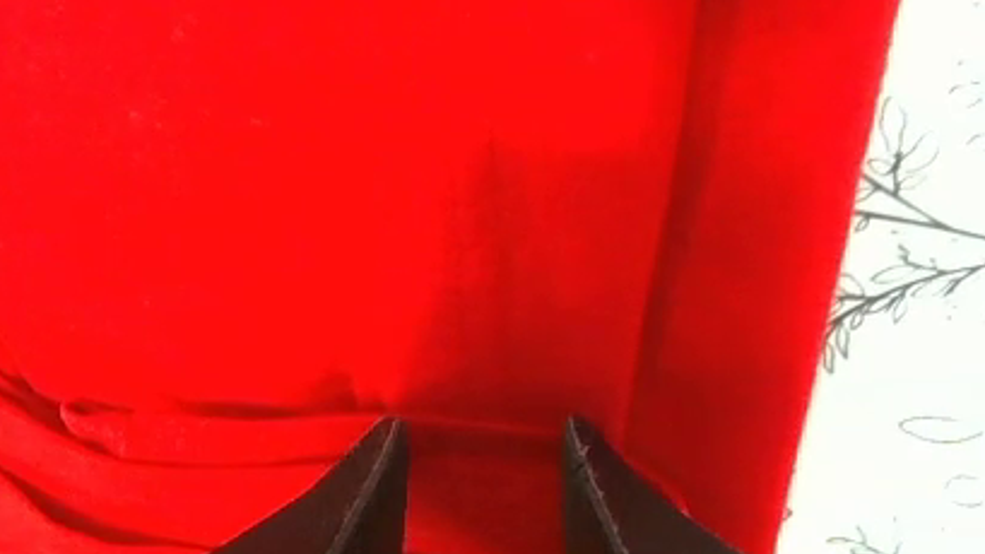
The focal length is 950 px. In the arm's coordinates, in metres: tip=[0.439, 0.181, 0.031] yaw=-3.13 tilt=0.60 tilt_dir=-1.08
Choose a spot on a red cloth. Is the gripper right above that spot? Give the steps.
Red cloth: pixel (213, 99)
Spot straight below the gripper: (486, 431)
Gap right in the picture ≈ -0.044 m
Gap up in the picture ≈ 0.051 m
Picture right, in the arm's axes = (cos(yaw), sin(yaw)) = (cos(-3.13), sin(-3.13)) = (-1.000, -0.012)
Picture up, in the arm's axes = (-sin(yaw), cos(yaw)) = (0.012, -1.000)
Move = gap right * picture right + gap up * picture up = -0.044 * (-1.000, -0.012) + 0.051 * (0.012, -1.000) = (0.045, -0.050) m
Target = tip + move = (0.439, 0.181) + (0.045, -0.050) = (0.484, 0.131) m
Length of the move = sqrt(0.045^2 + (-0.050)^2) = 0.067 m
Lined up (within 0.02 m)? 0.067 >= 0.02, so no
